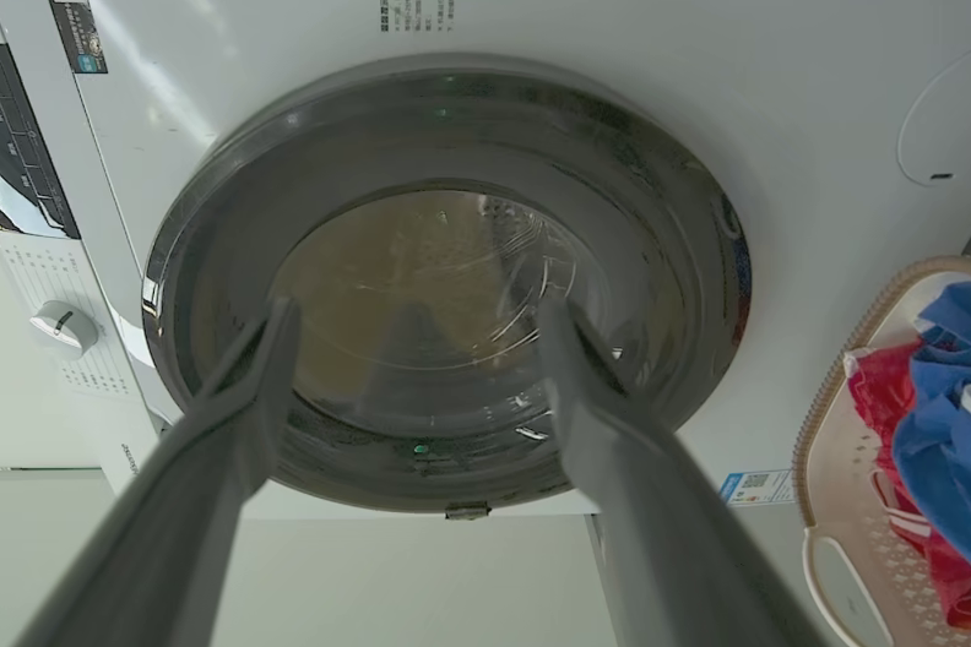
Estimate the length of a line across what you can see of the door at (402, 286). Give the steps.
Real size: about 46.0 cm
Edges: (142, 286), (749, 286)
Size in the image = 749 - 142 = 607 px
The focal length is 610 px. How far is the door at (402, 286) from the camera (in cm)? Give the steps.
Depth = focal length * real size / size in the image = 610 * 46.0 / 607 = 46.2 cm
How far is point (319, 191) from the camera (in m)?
0.421
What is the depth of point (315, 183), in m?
0.413
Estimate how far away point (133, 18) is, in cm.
37.9
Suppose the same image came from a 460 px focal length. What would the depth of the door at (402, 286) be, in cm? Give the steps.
Depth = focal length * real size / size in the image = 460 * 46.0 / 607 = 34.9 cm
